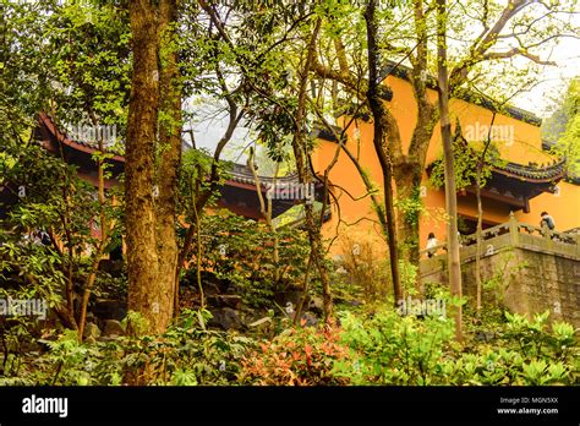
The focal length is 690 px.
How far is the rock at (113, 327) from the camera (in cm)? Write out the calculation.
Edges: (102, 330), (124, 330)
Physical span ≈ 24.4 cm
Span in the image = 124 − 102 = 22 px
Depth = focal length × physical span ÷ span in the image = 690 × 24.4 ÷ 22 = 765.3 cm
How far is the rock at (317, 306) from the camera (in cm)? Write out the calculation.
Edges: (315, 296), (315, 313)
Physical span ≈ 23.6 cm
Span in the image = 313 − 296 = 17 px
Depth = focal length × physical span ÷ span in the image = 690 × 23.6 ÷ 17 = 957.9 cm
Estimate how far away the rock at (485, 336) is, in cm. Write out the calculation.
Edges: (474, 335), (495, 336)
Physical span ≈ 28.8 cm
Span in the image = √((495 − 474)² + (336 − 335)²) = 21 px
Depth = focal length × physical span ÷ span in the image = 690 × 28.8 ÷ 21 = 946.3 cm
